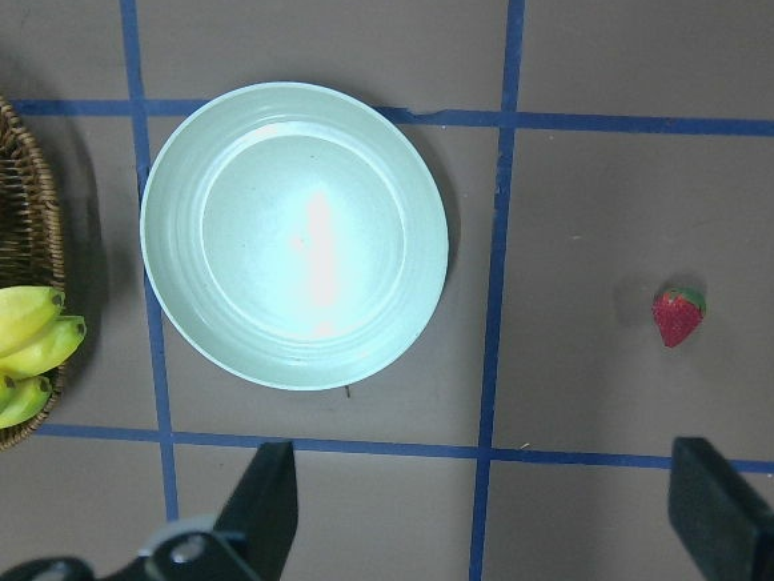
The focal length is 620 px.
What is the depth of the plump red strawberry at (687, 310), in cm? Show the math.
Physical size ≈ 3.1 cm
Edge pixels: (657, 323), (704, 304)
Size in the image = √((704 − 657)² + (323 − 304)²) = 51 px
Depth = focal length × physical size / size in the image = 620 × 3.1 / 51 = 37.7 cm
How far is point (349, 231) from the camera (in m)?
0.414
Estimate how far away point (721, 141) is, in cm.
39.4
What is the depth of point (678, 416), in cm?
44.7
